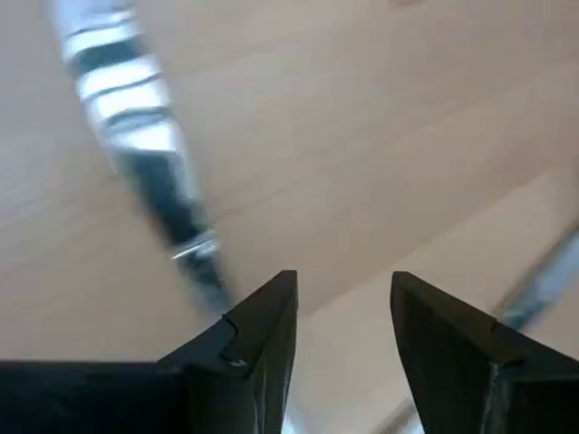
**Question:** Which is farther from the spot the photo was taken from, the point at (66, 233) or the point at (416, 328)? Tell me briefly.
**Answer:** The point at (66, 233) is the more distant one.

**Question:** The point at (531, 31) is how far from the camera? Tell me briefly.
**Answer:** I'd say 0.181 m.

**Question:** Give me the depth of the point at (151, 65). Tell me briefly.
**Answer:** I'd say 0.117 m.

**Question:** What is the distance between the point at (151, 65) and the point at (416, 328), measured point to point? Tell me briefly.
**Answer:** 0.103 m or so.

